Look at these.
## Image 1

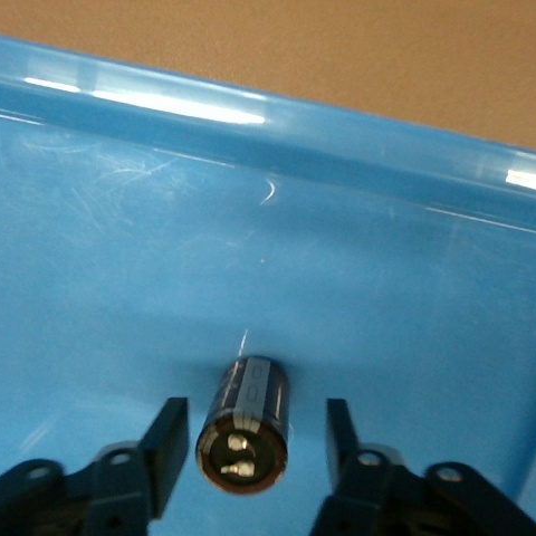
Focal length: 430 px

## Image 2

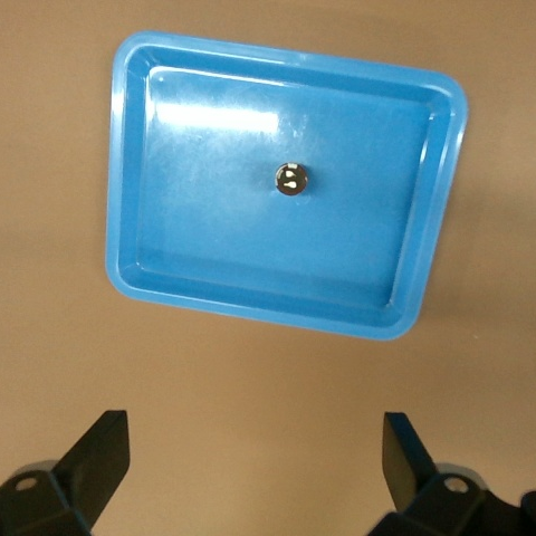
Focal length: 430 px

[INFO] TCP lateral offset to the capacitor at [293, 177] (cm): right 2.0
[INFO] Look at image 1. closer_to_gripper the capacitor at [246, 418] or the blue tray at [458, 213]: capacitor
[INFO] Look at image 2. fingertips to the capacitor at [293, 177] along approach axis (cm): 25.0
